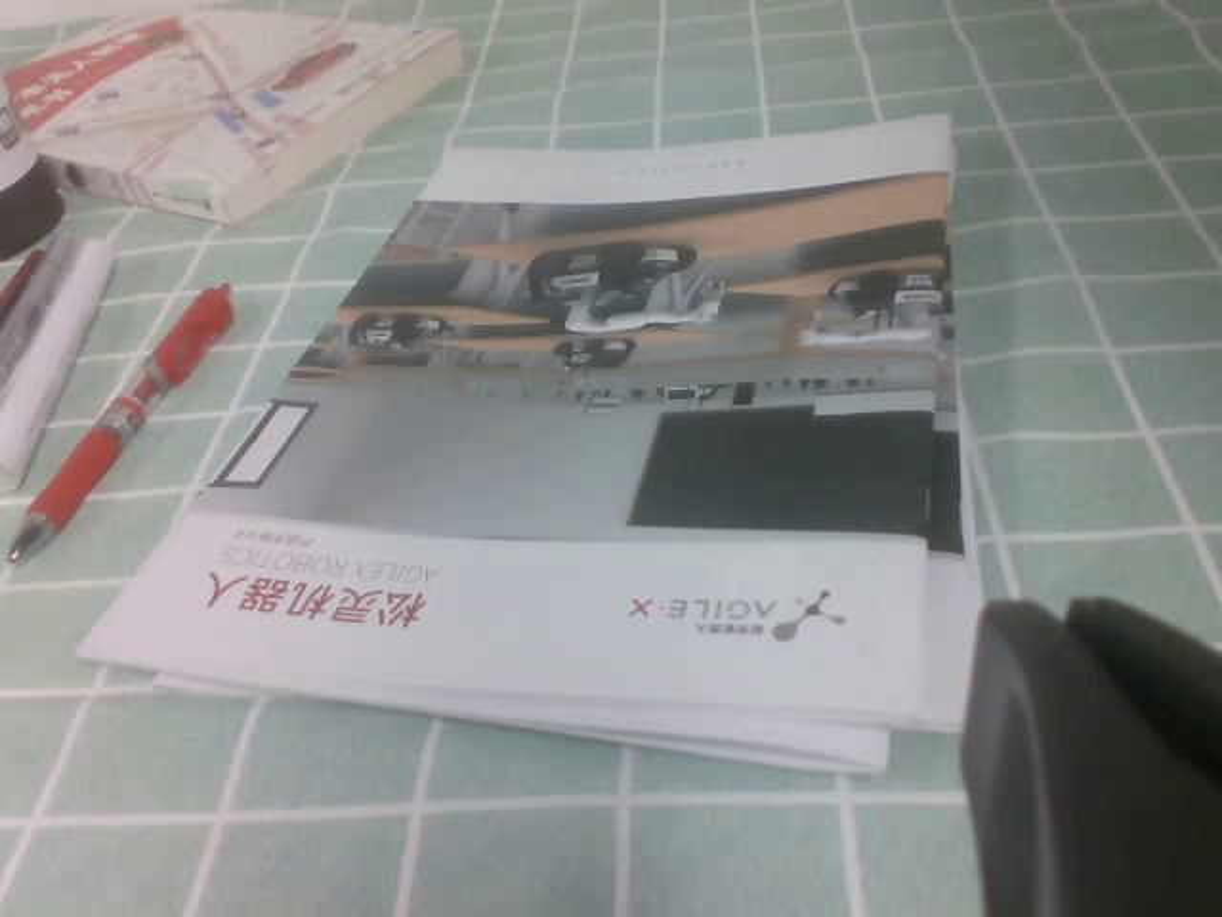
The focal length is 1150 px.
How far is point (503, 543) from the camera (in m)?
0.31
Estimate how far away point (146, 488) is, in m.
0.37
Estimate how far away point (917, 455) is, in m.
0.31
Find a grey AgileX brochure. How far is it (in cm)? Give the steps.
Location: (631, 438)
Edges: (208, 485), (959, 439)
Span in pixels = sqrt((959 - 208)**2 + (485 - 439)**2) = 752 px
Physical span ~ 21.9 cm
Depth = focal length * physical span / span in pixels = 1150 * 21.9 / 752 = 33.5 cm
